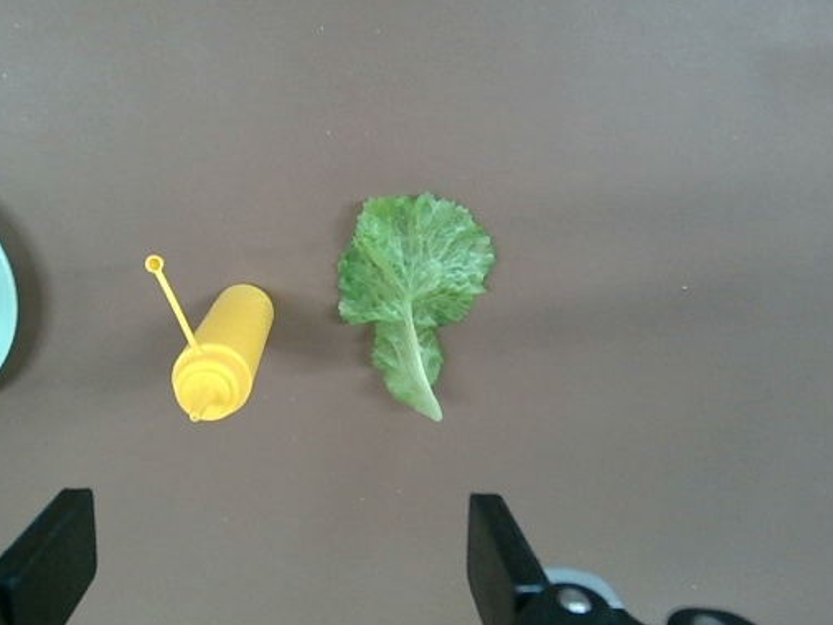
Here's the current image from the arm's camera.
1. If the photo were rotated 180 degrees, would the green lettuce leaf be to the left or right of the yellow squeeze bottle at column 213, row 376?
Left.
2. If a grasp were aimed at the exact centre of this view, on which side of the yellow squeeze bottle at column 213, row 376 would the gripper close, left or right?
Right.
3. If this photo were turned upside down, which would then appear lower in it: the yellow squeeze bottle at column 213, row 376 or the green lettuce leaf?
The green lettuce leaf.
